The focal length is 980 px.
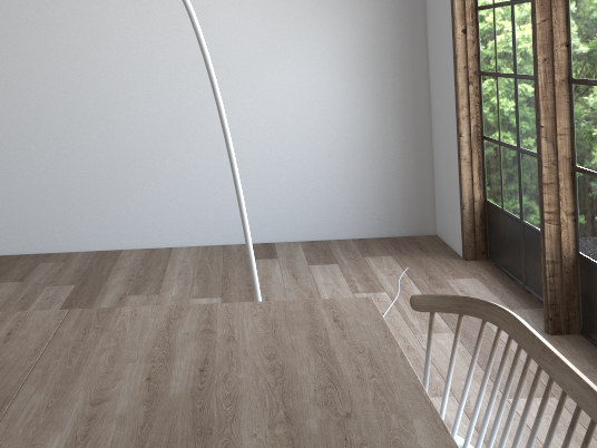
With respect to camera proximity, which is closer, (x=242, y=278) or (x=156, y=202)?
(x=242, y=278)

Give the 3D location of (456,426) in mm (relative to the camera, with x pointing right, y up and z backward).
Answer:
(411, -531, -2808)

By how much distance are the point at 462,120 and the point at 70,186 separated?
305 cm

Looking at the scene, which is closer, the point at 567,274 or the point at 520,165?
the point at 567,274

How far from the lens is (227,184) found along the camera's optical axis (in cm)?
781

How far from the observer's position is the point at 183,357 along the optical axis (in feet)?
8.42

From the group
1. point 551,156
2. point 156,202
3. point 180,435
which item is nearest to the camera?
point 180,435

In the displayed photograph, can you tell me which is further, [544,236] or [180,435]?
[544,236]

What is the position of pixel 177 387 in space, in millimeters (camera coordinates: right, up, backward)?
(-282, -380, -2344)

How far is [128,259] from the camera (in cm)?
748

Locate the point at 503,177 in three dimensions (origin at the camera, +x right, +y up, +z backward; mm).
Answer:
(1273, 302, -6471)

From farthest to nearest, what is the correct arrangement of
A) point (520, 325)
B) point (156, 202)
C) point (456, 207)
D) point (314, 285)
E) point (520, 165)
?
1. point (156, 202)
2. point (456, 207)
3. point (314, 285)
4. point (520, 165)
5. point (520, 325)

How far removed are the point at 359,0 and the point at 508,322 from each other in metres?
5.34

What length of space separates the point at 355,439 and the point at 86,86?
6031 mm

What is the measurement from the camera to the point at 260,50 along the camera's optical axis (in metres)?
7.65

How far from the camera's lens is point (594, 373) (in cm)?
472

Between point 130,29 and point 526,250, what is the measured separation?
341 centimetres

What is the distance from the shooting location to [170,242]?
25.8 feet

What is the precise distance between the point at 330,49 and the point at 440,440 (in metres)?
5.93

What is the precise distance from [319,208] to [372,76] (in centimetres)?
111

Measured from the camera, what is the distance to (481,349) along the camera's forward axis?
5098mm

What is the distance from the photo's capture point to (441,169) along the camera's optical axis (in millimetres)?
7607

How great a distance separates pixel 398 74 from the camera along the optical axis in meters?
7.76
